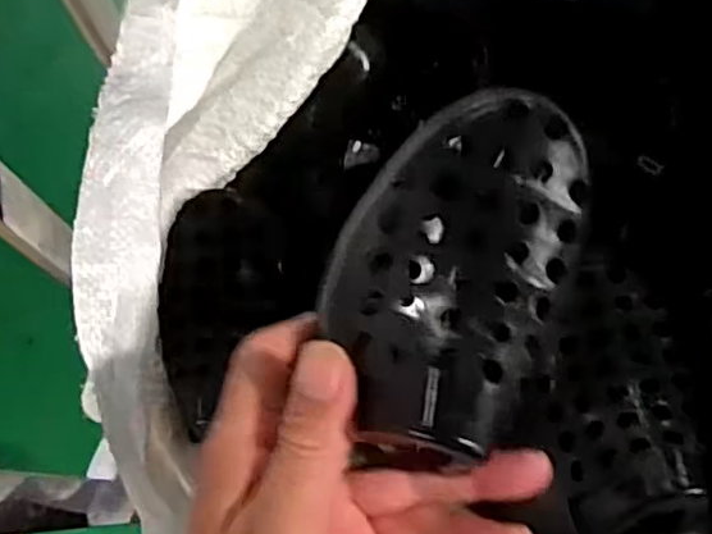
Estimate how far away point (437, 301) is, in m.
0.243
